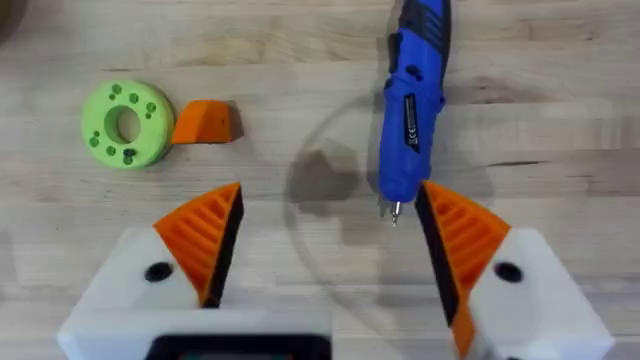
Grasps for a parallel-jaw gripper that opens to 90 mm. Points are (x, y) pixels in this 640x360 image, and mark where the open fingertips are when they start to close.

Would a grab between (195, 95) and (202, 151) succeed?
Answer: Yes

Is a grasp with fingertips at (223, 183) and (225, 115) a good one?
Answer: No

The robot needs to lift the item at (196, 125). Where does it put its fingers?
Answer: [[192, 81], [202, 166]]

